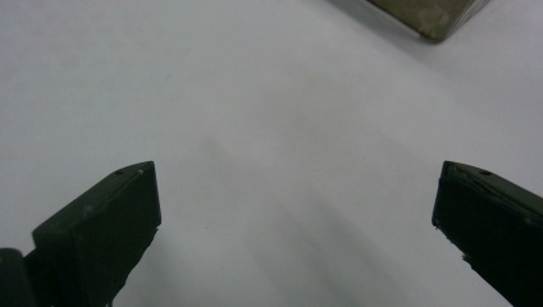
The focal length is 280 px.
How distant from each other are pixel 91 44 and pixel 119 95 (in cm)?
5.2

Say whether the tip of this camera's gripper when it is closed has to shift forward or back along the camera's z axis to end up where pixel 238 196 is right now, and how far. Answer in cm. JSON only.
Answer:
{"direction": "forward", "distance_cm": 3.1}

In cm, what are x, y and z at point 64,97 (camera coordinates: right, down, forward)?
(-12.5, -3.4, 16.8)

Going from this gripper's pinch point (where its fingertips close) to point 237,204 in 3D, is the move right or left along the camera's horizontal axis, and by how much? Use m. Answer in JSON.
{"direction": "left", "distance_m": 0.026}

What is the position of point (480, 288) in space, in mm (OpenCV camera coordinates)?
(97, 62, 127)

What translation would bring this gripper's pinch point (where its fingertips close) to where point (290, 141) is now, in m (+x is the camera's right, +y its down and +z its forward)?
(0.002, -0.013, 0.046)

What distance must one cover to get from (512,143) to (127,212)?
0.198 meters

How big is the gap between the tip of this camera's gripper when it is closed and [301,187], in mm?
36

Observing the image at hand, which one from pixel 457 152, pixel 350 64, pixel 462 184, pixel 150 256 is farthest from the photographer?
pixel 350 64

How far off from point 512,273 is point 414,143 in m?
0.104

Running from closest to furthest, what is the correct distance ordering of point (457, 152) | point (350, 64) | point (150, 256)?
point (150, 256) < point (457, 152) < point (350, 64)

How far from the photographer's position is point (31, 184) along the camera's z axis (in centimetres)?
14.4

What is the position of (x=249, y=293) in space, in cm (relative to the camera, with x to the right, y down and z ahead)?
(-1.0, 6.3, 12.5)

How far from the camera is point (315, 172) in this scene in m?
0.150

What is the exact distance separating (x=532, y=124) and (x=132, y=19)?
0.882 ft

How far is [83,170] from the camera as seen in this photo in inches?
5.83

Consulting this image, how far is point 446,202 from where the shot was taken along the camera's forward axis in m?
0.081

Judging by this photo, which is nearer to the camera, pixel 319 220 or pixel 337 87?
pixel 319 220

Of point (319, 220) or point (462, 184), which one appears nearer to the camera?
point (462, 184)

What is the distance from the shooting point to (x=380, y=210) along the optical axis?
14.2 centimetres

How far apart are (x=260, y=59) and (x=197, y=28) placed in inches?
2.07

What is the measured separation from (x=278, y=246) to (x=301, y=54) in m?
0.124

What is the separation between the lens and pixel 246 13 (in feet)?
0.665

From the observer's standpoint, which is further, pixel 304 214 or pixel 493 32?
pixel 493 32

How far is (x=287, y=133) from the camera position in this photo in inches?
6.29

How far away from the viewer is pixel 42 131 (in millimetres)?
158

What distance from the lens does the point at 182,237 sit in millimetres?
134
